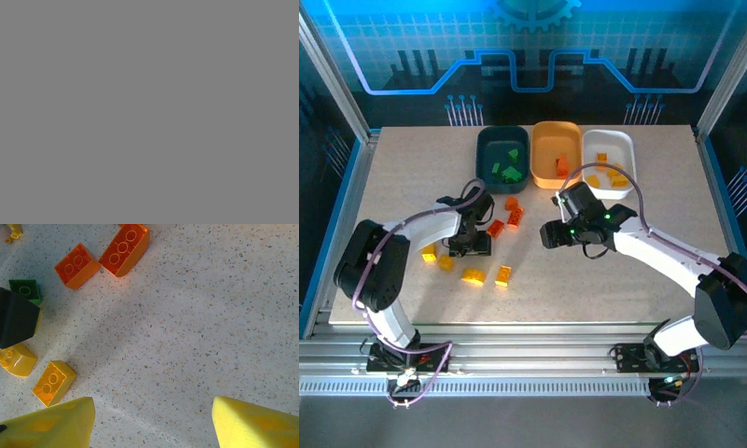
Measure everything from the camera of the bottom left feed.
Question: Determine the vertical component, in the gripper camera image, of the green lego at [25, 291]'s offset from the gripper's pointing line.
A. up: 0.8 inches
B. down: 0.8 inches
Answer: A

Question: What is the depth value of the green lego at [25, 291]?
A. 5.0 inches
B. 7.0 inches
C. 9.8 inches
Answer: C

